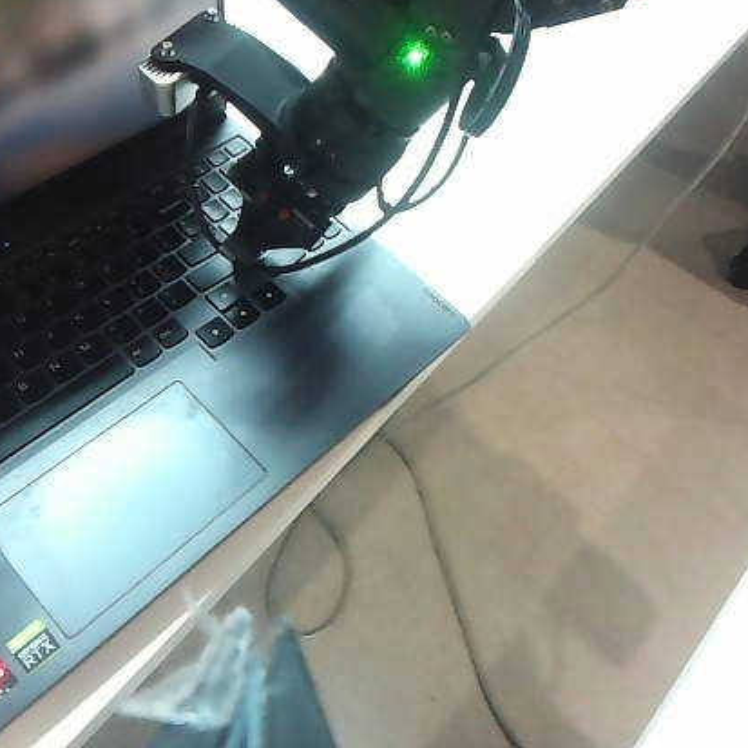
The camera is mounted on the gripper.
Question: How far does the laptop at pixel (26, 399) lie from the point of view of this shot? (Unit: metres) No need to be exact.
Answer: 0.44m or so.

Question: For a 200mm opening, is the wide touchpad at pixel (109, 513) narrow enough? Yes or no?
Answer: yes

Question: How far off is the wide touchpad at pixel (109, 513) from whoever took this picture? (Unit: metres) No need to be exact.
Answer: Roughly 0.41m.

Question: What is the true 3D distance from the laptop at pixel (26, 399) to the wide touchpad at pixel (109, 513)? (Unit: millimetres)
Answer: Just about 81mm.

